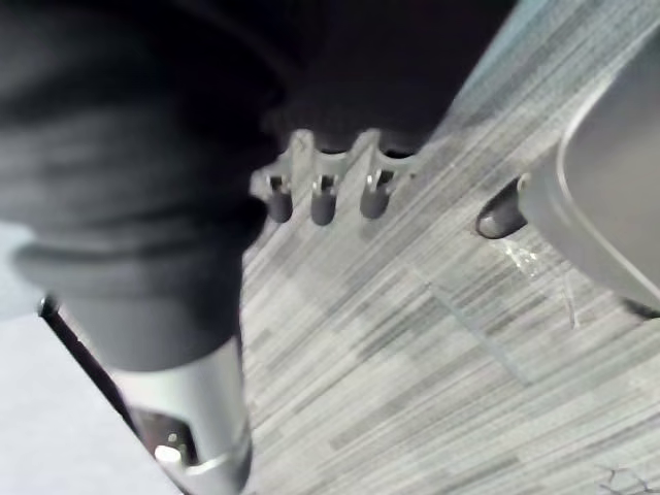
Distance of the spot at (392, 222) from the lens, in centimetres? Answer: 59.4 cm or so.
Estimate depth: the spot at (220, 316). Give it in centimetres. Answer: Close to 6.0 cm.
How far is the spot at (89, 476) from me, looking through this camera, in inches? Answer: 36.9 in, roughly.
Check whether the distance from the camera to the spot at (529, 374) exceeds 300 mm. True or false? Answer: true
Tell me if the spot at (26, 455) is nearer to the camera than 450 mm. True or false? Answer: false
